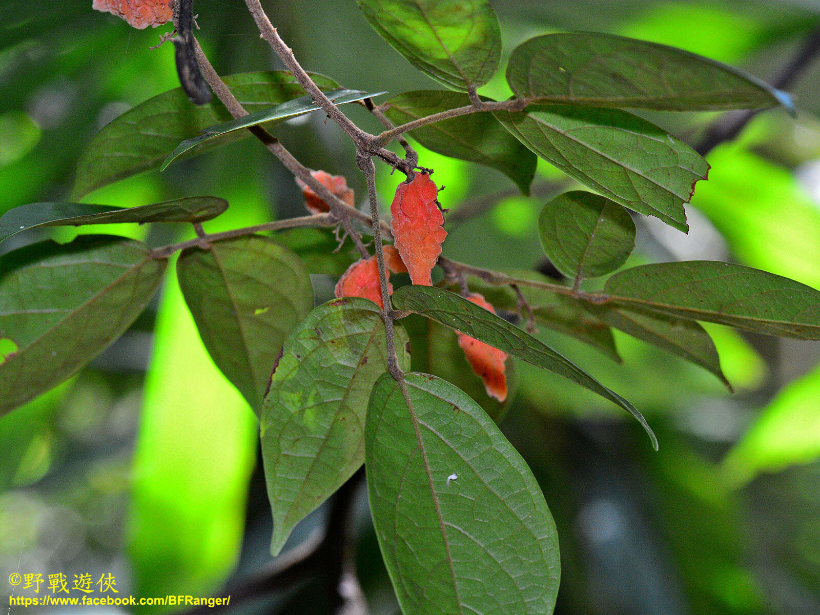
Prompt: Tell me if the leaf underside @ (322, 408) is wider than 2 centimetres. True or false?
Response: True

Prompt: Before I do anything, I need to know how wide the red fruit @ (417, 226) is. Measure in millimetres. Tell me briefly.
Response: The estimated width of the red fruit @ (417, 226) is 14 millimetres.

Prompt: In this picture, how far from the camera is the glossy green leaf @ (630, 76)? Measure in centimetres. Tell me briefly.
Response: Along the camera's viewing axis, the glossy green leaf @ (630, 76) is 21.6 centimetres out.

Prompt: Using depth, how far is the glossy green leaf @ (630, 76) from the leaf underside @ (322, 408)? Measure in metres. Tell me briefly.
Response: The straight-line distance between the glossy green leaf @ (630, 76) and the leaf underside @ (322, 408) is 0.132 metres.

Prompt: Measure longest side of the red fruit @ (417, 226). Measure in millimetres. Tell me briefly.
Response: Measured end to end, the red fruit @ (417, 226) is approximately 32 millimetres.

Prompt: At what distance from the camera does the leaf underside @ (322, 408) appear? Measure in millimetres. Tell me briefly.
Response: The camera is separated from the leaf underside @ (322, 408) by 271 millimetres.

